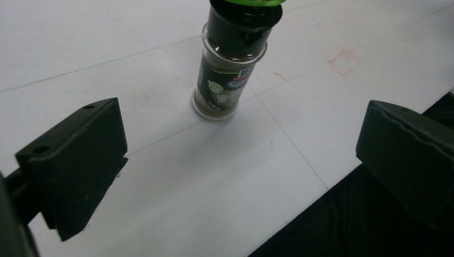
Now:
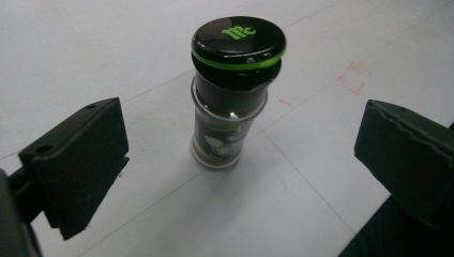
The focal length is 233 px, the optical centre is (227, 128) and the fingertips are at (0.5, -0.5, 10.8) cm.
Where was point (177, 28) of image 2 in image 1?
out of view
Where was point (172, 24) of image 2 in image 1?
out of view
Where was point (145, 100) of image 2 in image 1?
[152, 55]
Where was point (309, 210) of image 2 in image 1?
[291, 165]
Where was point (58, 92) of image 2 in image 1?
[71, 38]
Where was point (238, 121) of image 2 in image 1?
[240, 64]
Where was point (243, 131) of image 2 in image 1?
[243, 78]
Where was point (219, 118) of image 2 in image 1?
[224, 60]
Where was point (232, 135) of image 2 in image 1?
[233, 80]
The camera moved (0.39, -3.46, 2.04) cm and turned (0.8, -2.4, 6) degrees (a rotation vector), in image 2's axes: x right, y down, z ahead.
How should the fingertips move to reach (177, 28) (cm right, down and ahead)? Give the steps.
In image 1: out of view, so can't triangulate
Depth ≈ 26.1 cm
Right of the camera = (x − centre x) × depth ÷ focal length = (177 − 227) × 26.1 ÷ 233 = -5.6 cm
Down from the camera = (y − centre y) × depth ÷ focal length = (28 − 128) × 26.1 ÷ 233 = -11.2 cm
Offset = (right, down, depth) − fingertips = (-5.6, -11.2, 26.1) − (0.5, -0.5, 10.8) = (-6.1, -10.7, 15.3) cm
Would the fingertips close on that exact spot? no
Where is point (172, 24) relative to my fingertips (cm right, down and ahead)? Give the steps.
In image 1: out of view, so can't triangulate
Depth ≈ 26.4 cm
Right of the camera = (x − centre x) × depth ÷ focal length = (172 − 227) × 26.4 ÷ 233 = -6.2 cm
Down from the camera = (y − centre y) × depth ÷ focal length = (24 − 128) × 26.4 ÷ 233 = -11.8 cm
Offset = (right, down, depth) − fingertips = (-6.2, -11.8, 26.4) − (0.5, -0.5, 10.8) = (-6.7, -11.3, 15.6) cm
Would the fingertips close on that exact spot? no
